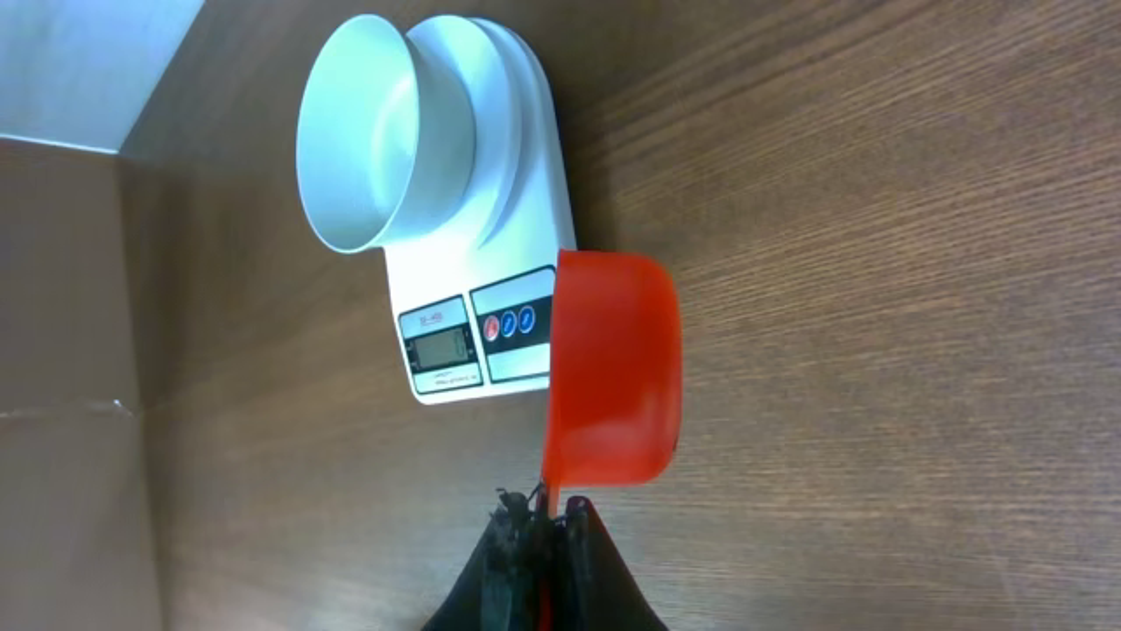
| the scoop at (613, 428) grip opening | 2.3 centimetres |
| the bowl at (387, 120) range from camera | 34.6 centimetres |
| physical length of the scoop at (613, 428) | 4.3 centimetres |
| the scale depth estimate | 31.4 centimetres |
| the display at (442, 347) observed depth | 35.7 centimetres |
